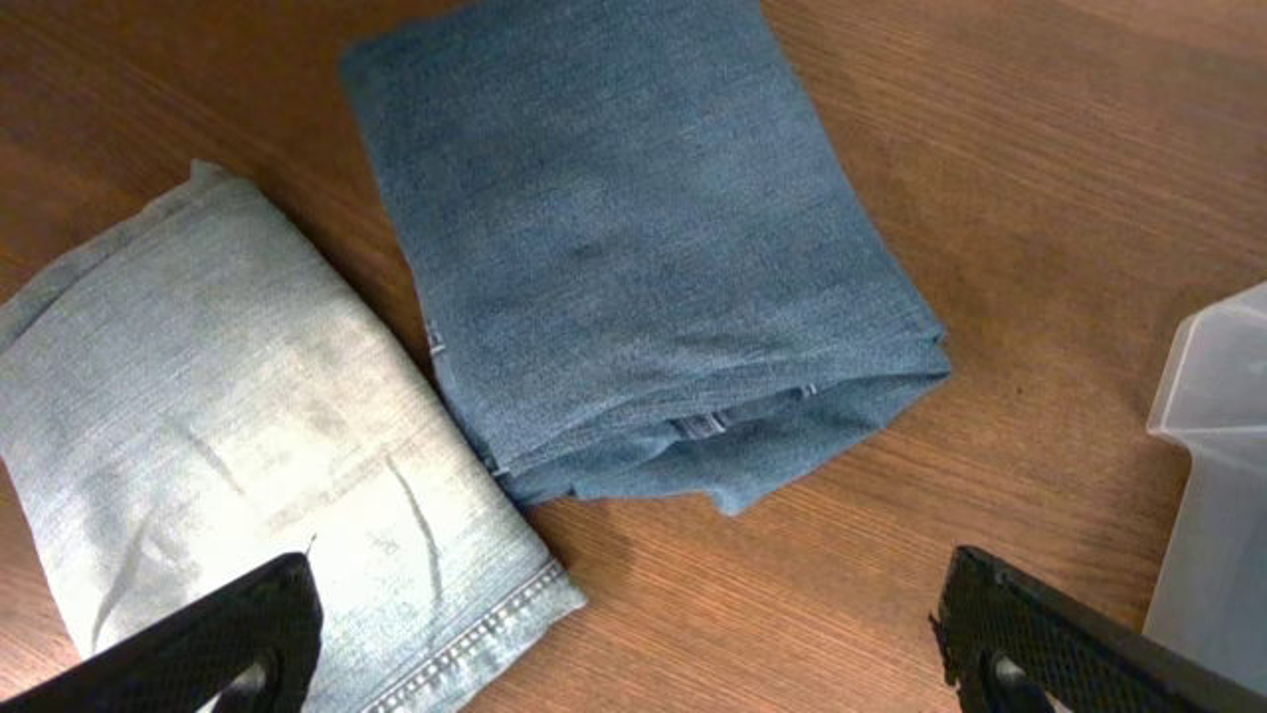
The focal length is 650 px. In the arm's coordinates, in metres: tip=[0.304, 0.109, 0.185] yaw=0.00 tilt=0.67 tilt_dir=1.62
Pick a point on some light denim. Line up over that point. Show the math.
Light denim: pixel (230, 434)
Spot straight below the gripper: (648, 525)
Offset right in the image ≈ -0.168 m
Offset up in the image ≈ 0.035 m
Image right, in the arm's axes = (cos(yaw), sin(yaw)) = (cos(0.00), sin(0.00)) = (1.000, 0.000)
Image up, in the arm's axes = (-sin(yaw), cos(yaw)) = (0.000, 1.000)
Move = offset right × image right + offset up × image up = -0.168 × (1.000, 0.000) + 0.035 × (0.000, 1.000) = (-0.168, 0.035) m
Target = tip + move = (0.304, 0.109) + (-0.168, 0.035) = (0.136, 0.144) m
Length of the move = √((-0.168)² + 0.035²) = 0.172 m
Already lined up (within 0.02 m)? 0.172 ≥ 0.02, so no
